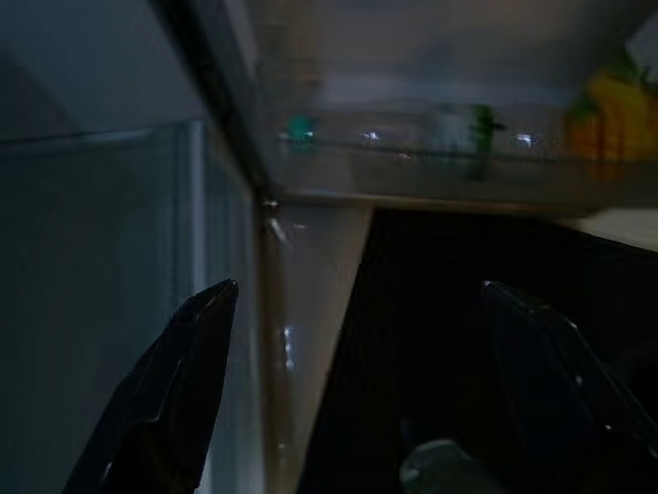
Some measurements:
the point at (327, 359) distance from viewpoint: 67 cm.
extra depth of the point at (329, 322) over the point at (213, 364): 60 cm.
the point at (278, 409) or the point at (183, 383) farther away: The point at (278, 409).
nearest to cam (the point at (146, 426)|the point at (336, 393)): The point at (146, 426).
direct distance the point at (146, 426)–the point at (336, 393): 63 cm.
